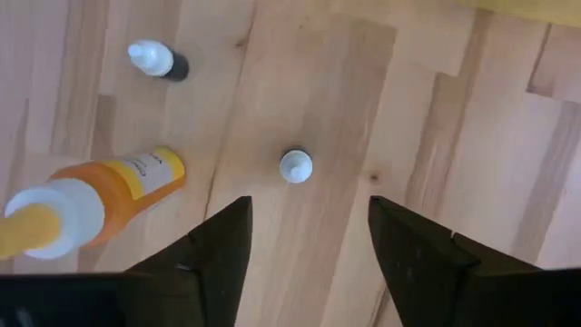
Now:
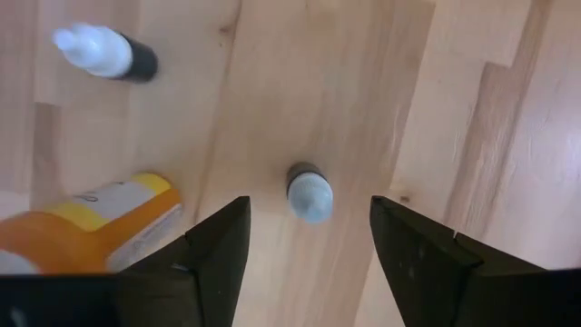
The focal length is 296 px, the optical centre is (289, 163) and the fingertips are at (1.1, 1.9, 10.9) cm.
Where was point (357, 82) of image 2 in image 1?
[337, 84]
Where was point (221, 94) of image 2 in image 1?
[234, 92]
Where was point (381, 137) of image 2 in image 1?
[356, 128]
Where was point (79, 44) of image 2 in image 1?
[143, 53]
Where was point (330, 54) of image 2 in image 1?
[318, 63]
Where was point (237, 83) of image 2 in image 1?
[247, 84]
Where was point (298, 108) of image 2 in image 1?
[291, 103]
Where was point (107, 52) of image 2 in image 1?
[159, 58]
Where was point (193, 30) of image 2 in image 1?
[216, 44]
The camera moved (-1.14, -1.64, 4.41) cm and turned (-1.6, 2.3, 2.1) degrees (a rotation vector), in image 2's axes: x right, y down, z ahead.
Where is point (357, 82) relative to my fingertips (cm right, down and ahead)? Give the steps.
In image 1: (337, 84)
Lens distortion: small
Corrected for the turn = (337, 84) rotated by (1.6, -2.3, -2.1) degrees = (322, 74)
Disparity in x = 322 - 357 = -35 px
Pixels from centre = 322 - 289 = 33 px
Depth = (focal length × move right - pixels from centre × move ahead) / disparity = (296 × (-1.14) - 33 × 4.41) / (-35) = (-337.44 - 145.53) / (-35) = -482.97 / (-35) = 13.8 cm
Right of the camera = (x - centre x) × depth / focal length = (357 - 289) × 13.8 / 296 = 3.2 cm
Down from the camera = (y - centre y) × depth / focal length = (82 - 163) × 13.8 / 296 = -3.8 cm
Offset = (right, down, depth) - fingertips = (3.2, -3.8, 13.8) - (1.1, 1.9, 10.9) = (2.1, -5.7, 2.9) cm
Between the fingers? no
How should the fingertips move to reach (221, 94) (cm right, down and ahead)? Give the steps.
In image 1: (234, 92)
Lens distortion: small
Corrected for the turn = (234, 92) rotated by (1.6, -2.3, -2.1) degrees = (218, 85)
Disparity in y = 85 - 94 = -9 px, too small to triangulate
Estimated depth ≈ 14.0 cm
Right of the camera = (x - centre x) × depth / focal length = (221 - 289) × 14.0 / 296 = -3.2 cm
Down from the camera = (y - centre y) × depth / focal length = (94 - 163) × 14.0 / 296 = -3.3 cm
Offset = (right, down, depth) - fingertips = (-3.2, -3.3, 14.0) - (1.1, 1.9, 10.9) = (-4.3, -5.2, 3.1) cm
Between the fingers? no
